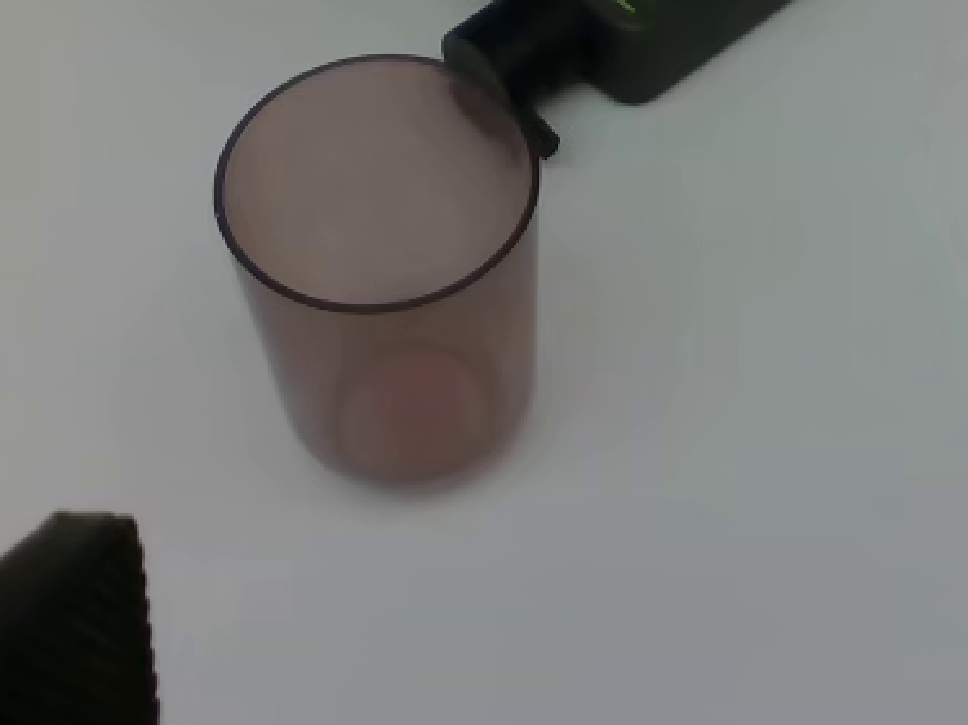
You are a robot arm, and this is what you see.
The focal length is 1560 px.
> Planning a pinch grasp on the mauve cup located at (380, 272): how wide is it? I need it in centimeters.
6.4cm
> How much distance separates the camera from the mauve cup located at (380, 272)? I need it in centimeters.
39.2cm
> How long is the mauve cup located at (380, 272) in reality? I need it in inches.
4.2in
